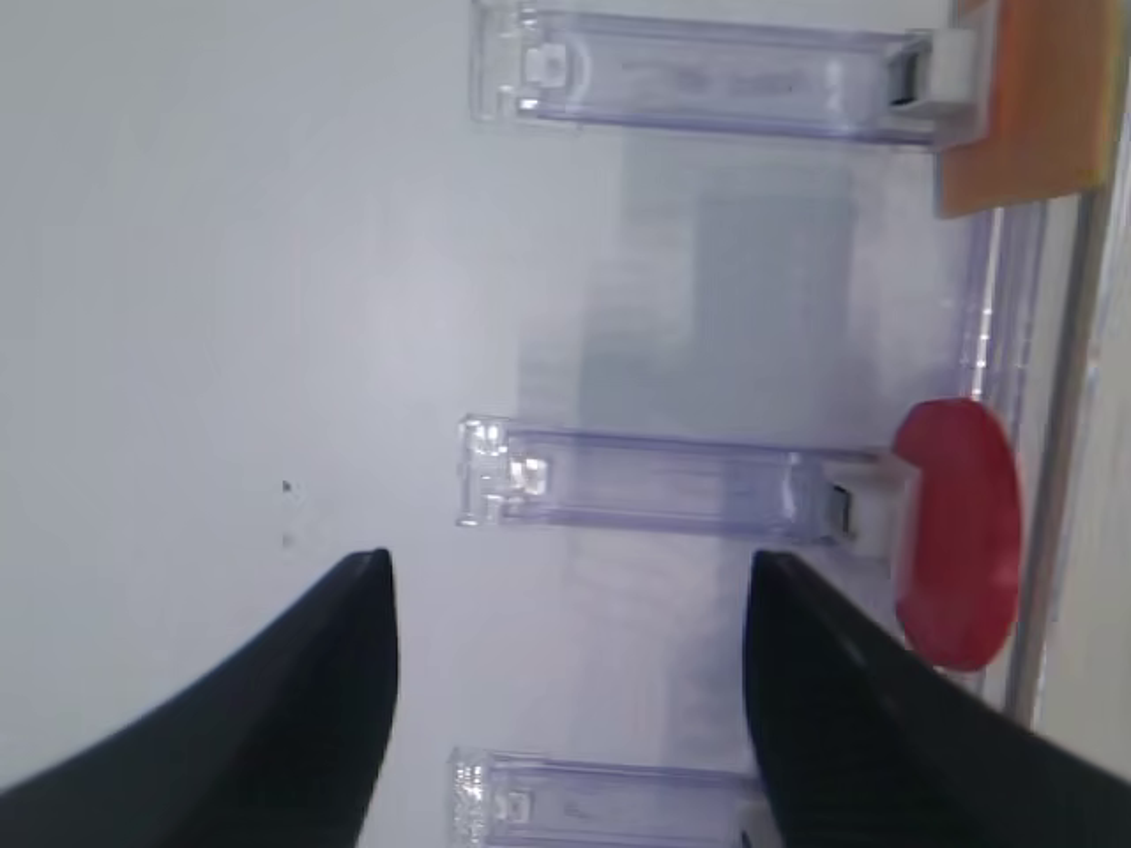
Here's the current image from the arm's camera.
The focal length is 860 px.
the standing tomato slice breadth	1.3 inches
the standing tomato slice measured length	3.0 inches
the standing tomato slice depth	9.5 inches
